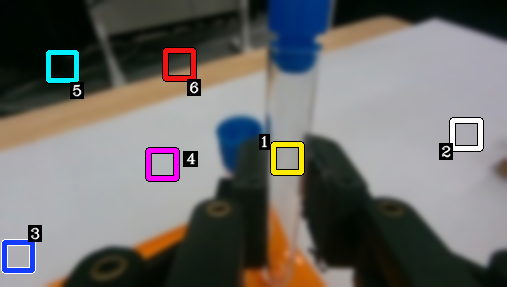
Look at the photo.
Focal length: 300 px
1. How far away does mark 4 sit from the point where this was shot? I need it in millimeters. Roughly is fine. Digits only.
261
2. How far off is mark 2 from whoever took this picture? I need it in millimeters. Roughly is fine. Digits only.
282
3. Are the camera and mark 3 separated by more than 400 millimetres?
nope
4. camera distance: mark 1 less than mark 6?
yep
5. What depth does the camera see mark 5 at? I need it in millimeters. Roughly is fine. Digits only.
1386
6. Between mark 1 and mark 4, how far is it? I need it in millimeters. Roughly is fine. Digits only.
202
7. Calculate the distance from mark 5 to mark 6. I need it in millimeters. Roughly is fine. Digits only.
581
